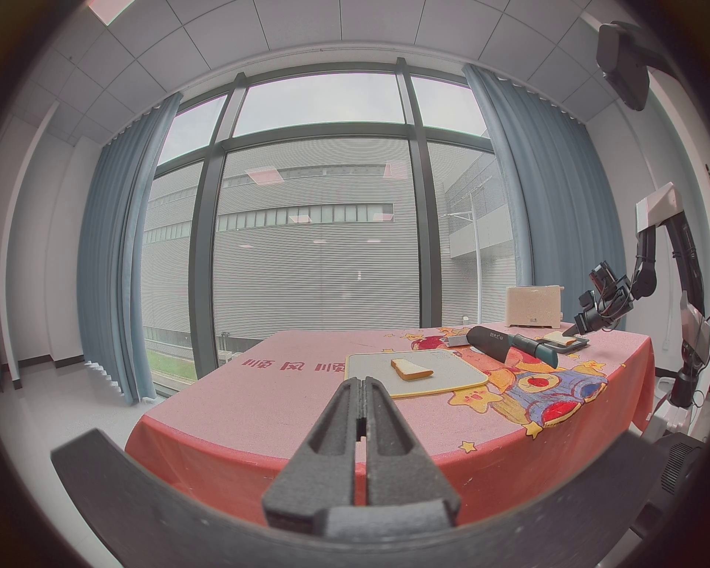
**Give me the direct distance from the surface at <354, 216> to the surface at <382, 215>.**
roughly 181 mm

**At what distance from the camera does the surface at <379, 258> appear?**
Around 1164 mm.

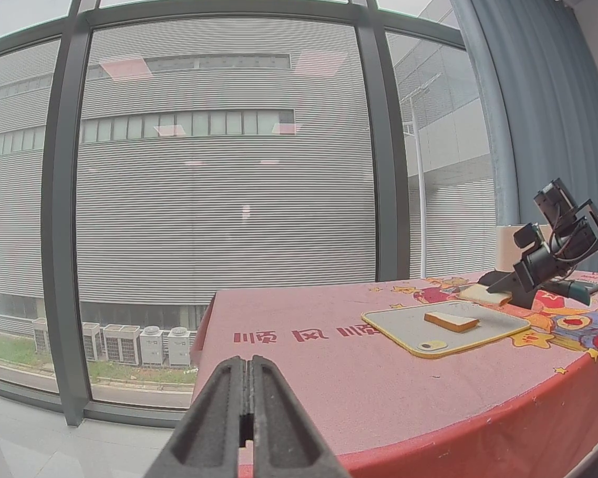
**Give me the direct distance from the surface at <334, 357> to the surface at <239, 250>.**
roughly 866 mm

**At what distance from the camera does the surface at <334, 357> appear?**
Around 353 mm.

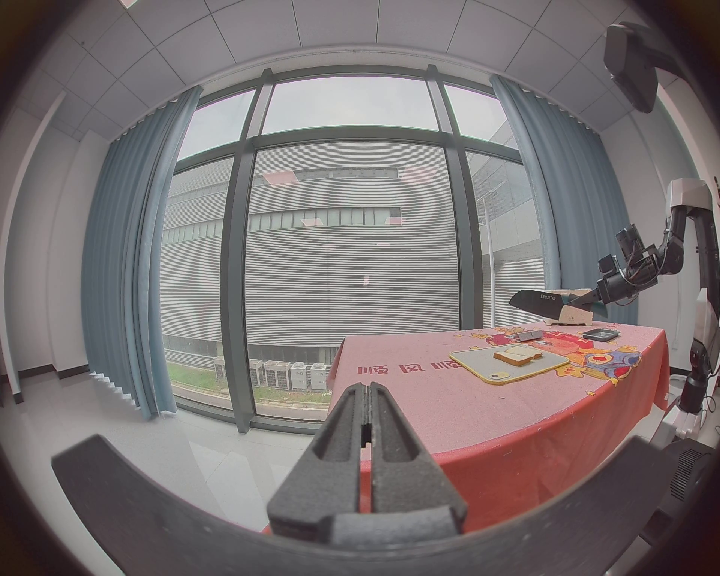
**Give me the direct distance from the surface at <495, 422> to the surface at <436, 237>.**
roughly 1155 mm

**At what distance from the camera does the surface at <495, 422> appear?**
Around 189 mm.

